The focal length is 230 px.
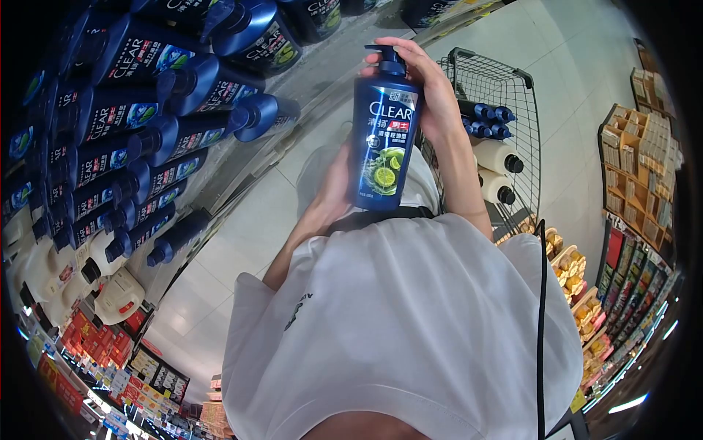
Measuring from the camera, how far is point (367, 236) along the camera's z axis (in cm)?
30.0

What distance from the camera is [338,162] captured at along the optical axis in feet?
1.020

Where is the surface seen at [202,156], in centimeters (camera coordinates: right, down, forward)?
(-30.4, -14.0, 39.0)

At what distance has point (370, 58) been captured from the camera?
230 mm

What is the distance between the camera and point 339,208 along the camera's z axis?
359 millimetres

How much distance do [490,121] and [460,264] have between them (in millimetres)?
727

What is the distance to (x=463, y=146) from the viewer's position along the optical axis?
252 mm

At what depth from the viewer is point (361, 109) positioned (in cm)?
25.3

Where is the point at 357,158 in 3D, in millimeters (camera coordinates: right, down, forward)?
(14, -86, 294)

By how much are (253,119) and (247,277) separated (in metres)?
0.279

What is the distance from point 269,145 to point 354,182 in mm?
294

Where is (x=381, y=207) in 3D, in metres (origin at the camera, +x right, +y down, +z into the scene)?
(0.053, -0.023, 0.342)

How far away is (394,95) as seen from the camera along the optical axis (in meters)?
0.228

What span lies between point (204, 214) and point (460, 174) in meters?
0.644

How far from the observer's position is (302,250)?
33.9cm

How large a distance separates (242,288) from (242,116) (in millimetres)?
285

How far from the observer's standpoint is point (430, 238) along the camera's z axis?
287mm

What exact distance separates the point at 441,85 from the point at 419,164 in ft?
0.949
